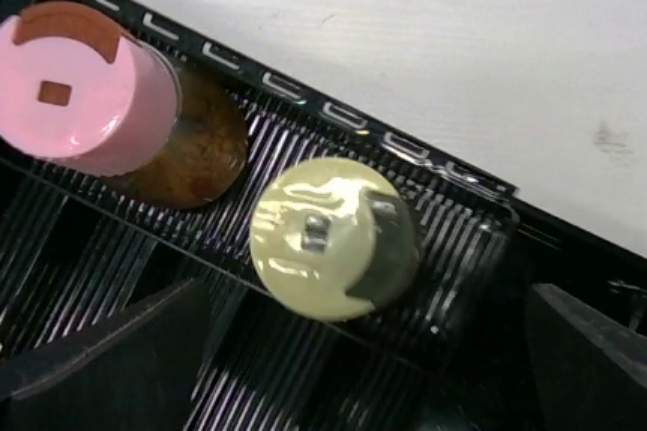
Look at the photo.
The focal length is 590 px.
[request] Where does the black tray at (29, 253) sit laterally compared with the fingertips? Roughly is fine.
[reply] I'd say 15 centimeters to the left.
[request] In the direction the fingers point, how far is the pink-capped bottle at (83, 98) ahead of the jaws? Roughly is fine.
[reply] Looks like 5 centimeters.
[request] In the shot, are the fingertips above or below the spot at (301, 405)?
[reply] In the shot, the fingertips are above the spot at (301, 405).
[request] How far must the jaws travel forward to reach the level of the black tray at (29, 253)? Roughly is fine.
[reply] Still 7 centimeters.
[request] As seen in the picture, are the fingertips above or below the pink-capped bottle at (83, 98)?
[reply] In the picture, the fingertips are below the pink-capped bottle at (83, 98).
